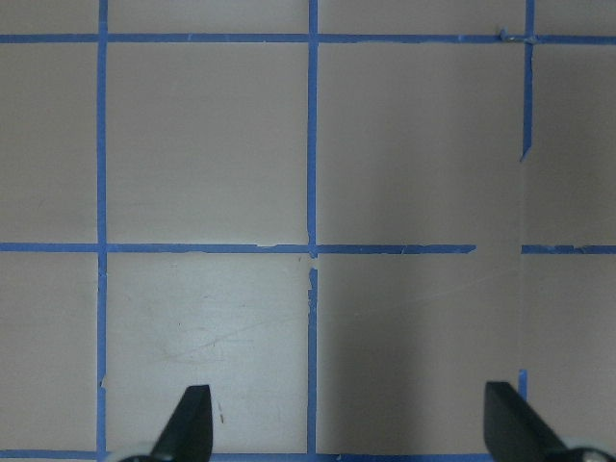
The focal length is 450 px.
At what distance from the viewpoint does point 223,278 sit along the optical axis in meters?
0.509

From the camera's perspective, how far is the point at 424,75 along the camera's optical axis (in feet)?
1.659

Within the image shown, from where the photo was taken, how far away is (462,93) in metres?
0.506

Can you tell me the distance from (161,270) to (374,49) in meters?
0.349

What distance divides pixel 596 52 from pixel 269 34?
0.371 m

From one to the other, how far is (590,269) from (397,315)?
225 millimetres

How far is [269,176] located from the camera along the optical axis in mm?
508

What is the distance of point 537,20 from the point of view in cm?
50.4

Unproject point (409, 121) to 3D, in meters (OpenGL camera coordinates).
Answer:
(0.112, 0.126, -0.506)

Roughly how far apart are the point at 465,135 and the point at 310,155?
0.177 meters

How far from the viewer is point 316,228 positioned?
50.8 centimetres

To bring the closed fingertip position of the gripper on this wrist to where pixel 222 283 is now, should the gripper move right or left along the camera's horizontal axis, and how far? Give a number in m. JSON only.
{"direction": "left", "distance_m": 0.112}

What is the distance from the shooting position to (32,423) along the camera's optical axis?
510 mm

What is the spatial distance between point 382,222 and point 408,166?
70 mm

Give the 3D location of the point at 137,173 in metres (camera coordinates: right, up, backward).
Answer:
(-0.197, 0.067, -0.508)

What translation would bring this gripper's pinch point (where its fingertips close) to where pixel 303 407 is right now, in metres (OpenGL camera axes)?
(-0.020, -0.142, -0.349)

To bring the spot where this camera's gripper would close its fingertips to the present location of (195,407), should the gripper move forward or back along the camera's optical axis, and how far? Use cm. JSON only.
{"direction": "back", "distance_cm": 3.1}

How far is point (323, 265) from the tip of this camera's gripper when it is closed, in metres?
0.349

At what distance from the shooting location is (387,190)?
1.664 ft

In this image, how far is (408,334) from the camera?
0.508m

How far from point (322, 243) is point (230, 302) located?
0.125 meters

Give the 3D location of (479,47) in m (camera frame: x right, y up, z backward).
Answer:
(0.192, 0.210, -0.505)
